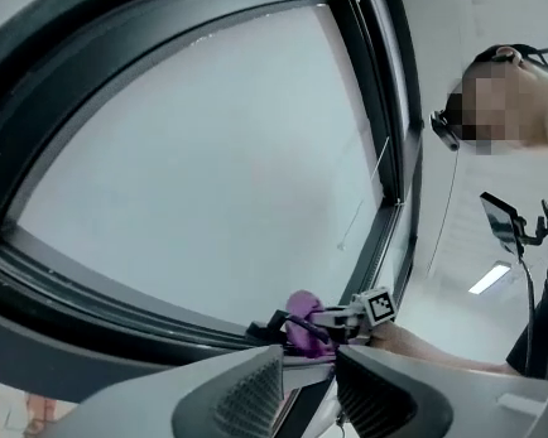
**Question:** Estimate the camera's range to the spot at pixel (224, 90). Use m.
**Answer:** about 0.26 metres

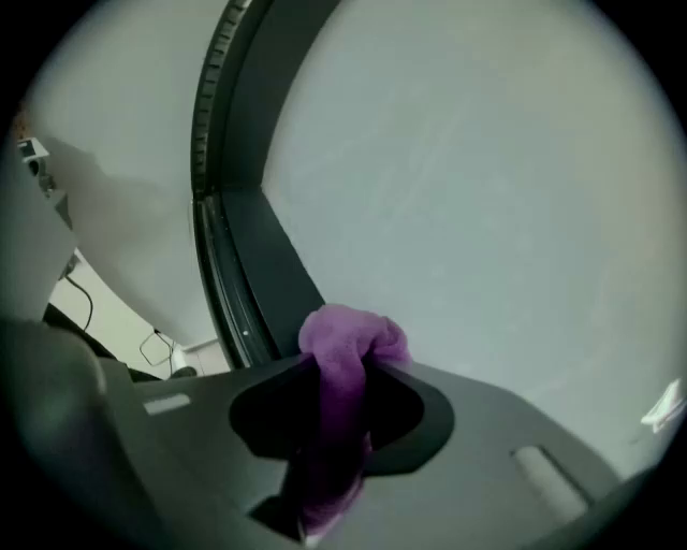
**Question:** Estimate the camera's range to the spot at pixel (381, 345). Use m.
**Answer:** about 0.09 metres

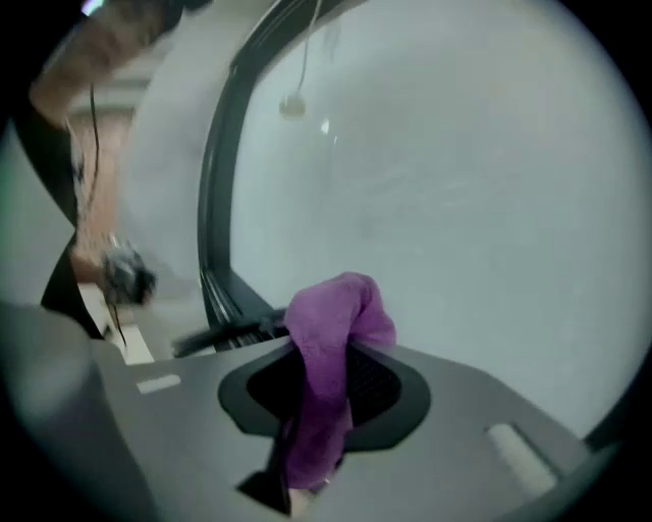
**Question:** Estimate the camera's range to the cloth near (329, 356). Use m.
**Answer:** about 0.08 metres

